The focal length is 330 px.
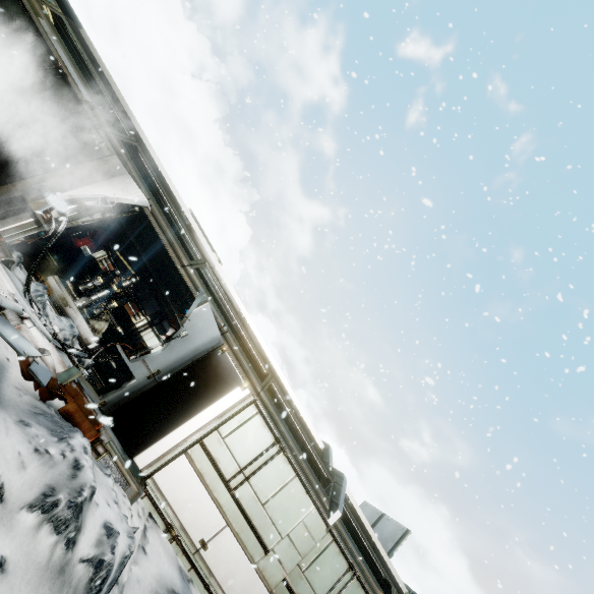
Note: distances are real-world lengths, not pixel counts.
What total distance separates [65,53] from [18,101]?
2084 millimetres

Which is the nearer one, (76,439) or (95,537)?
(95,537)

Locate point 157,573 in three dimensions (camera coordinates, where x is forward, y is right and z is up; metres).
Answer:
(5.19, -2.31, -4.53)

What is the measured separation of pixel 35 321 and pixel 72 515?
11.2ft

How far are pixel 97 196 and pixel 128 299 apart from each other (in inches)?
290

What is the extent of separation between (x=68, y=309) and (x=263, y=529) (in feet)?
32.8

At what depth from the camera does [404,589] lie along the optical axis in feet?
37.9

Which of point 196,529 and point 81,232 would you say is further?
point 81,232

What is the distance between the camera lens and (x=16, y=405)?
12.5 ft

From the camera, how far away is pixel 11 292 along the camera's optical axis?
527 cm

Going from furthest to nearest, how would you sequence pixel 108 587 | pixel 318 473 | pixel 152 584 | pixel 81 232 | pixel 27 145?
1. pixel 81 232
2. pixel 318 473
3. pixel 27 145
4. pixel 152 584
5. pixel 108 587

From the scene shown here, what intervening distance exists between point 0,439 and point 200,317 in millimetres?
4002

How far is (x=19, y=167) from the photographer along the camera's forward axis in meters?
6.62

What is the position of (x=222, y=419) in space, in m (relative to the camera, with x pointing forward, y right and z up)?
(7.26, -1.71, -2.78)

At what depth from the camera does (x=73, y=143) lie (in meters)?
7.12

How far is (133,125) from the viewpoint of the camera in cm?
1035

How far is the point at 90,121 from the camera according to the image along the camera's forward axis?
7157 millimetres

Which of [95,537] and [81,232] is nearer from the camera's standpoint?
[95,537]

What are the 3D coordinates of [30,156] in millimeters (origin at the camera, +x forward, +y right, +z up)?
(6741, -5542, 2902)

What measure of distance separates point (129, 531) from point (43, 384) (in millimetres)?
2226

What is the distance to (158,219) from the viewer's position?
7819mm

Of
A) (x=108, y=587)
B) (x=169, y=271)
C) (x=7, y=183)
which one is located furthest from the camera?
(x=169, y=271)

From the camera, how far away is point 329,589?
7398mm
